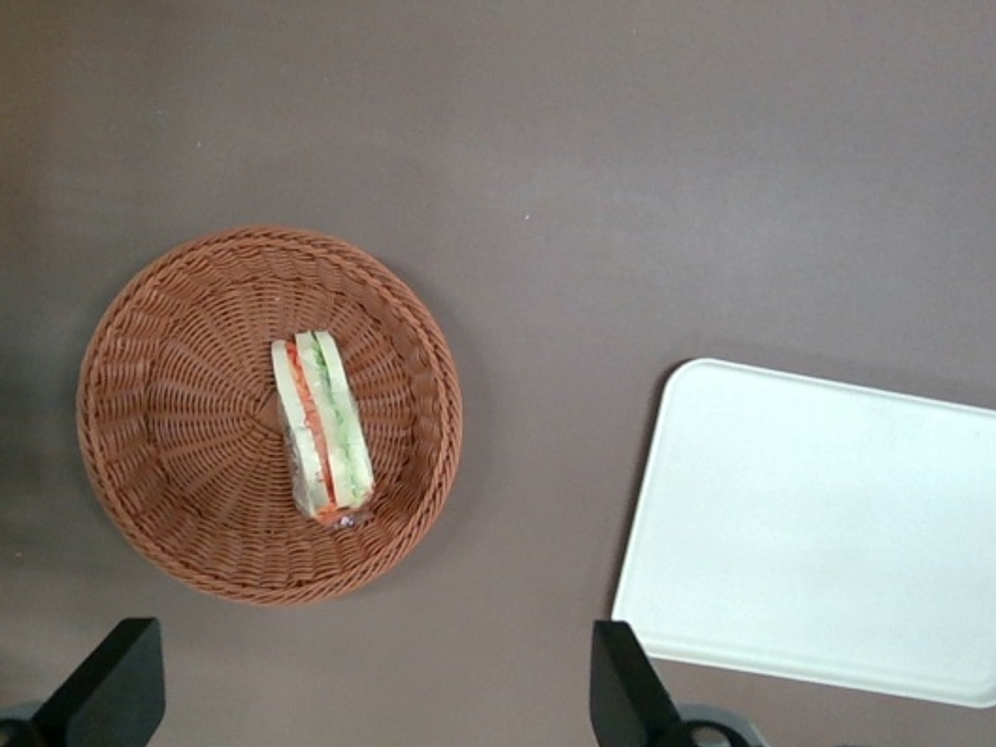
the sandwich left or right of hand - Left.
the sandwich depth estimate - 51.6 centimeters.
